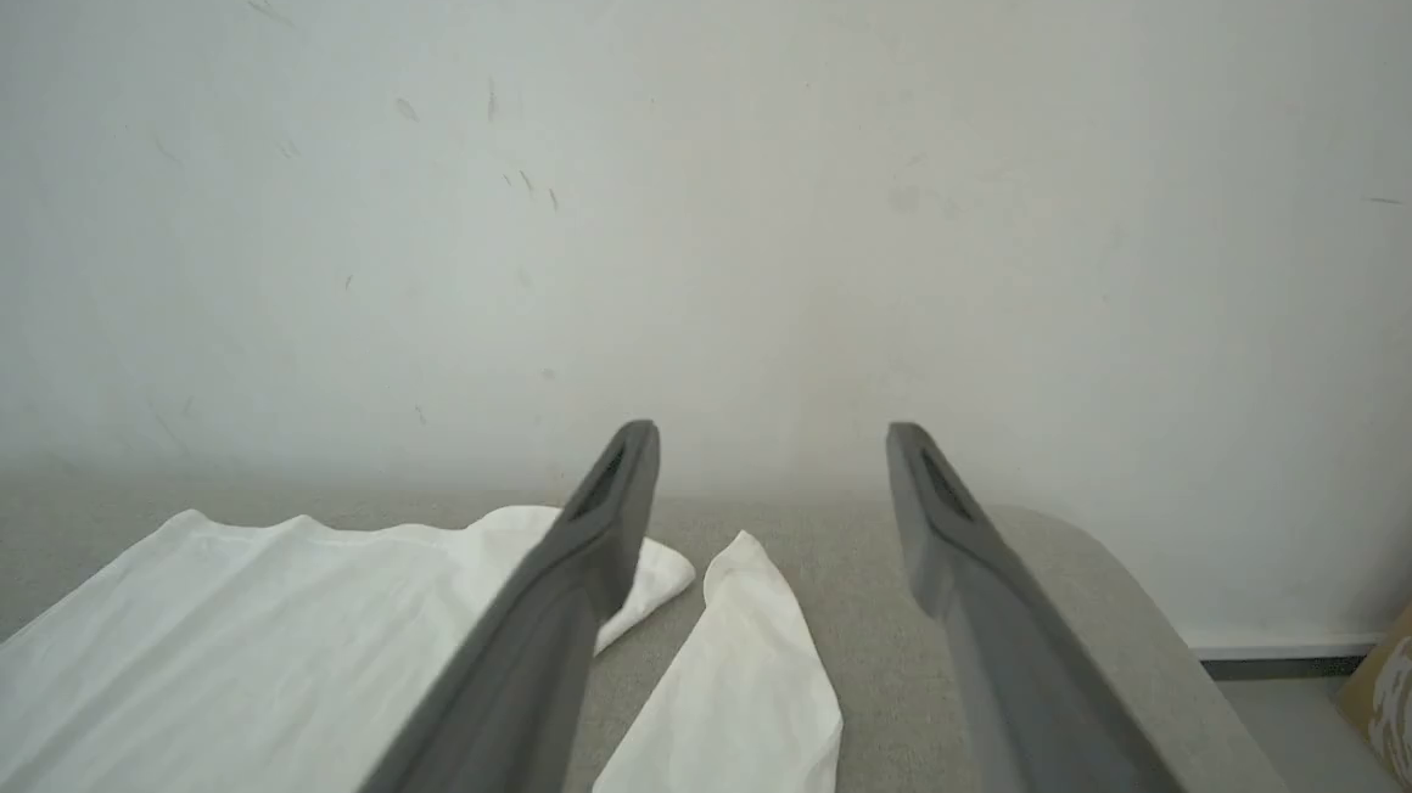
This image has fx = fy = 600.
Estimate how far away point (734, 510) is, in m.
0.430
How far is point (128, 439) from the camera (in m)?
0.566
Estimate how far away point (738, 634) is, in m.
0.313
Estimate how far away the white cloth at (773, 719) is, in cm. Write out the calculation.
Actual size ≈ 8.9 cm
Opposite edges: (670, 666), (838, 754)
Size in pixels = sqrt((838 - 670)^2 + (754 - 666)^2) = 190 px
Distance from the camera = focal length * actual size / size in pixels = 600 * 8.9 / 190 = 28.1 cm
